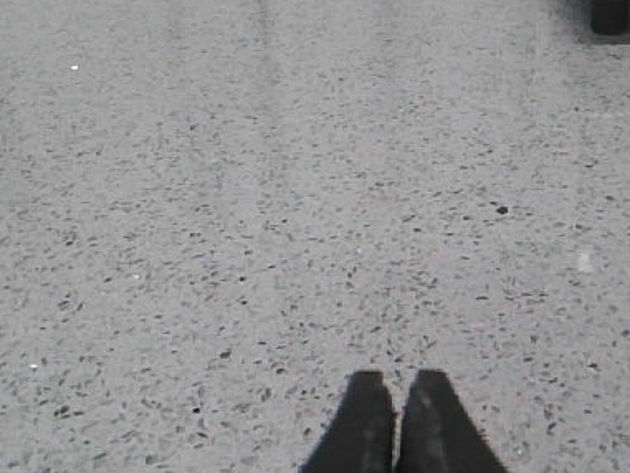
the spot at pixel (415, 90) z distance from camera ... 352 mm.
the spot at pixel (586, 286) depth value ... 227 mm.
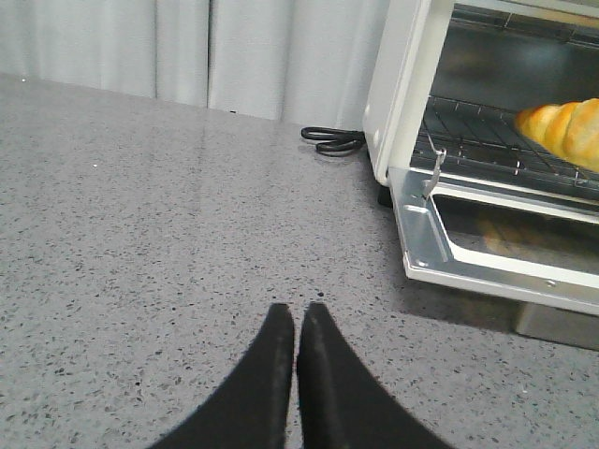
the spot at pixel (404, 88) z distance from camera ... 369 mm.
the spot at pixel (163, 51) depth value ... 624 mm.
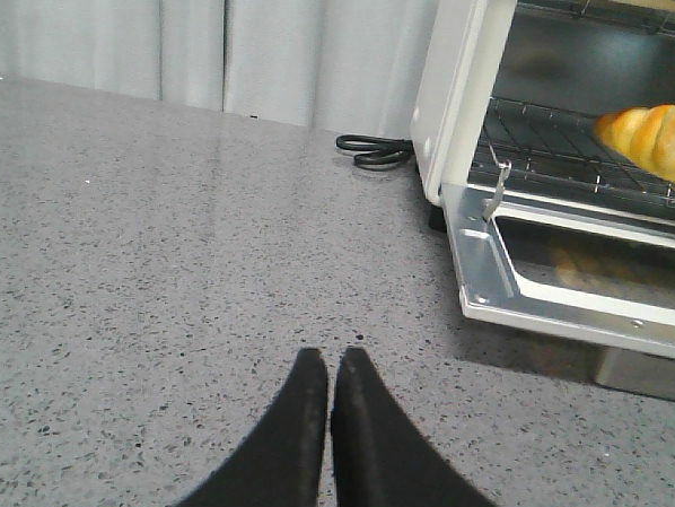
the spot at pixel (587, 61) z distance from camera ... 526 mm.
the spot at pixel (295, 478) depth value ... 70 mm.
